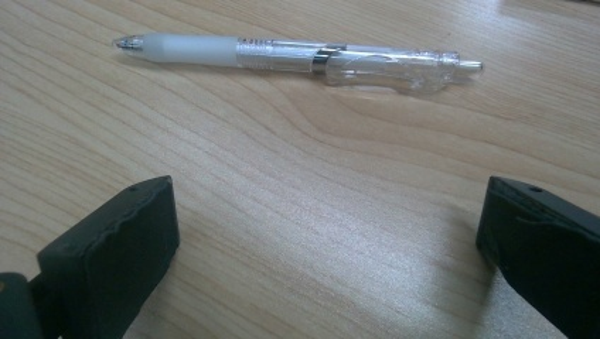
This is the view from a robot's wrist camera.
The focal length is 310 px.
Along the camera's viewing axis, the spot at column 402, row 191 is 4 in out.
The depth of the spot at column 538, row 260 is 3 in.
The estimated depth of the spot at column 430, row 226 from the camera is 4 in.
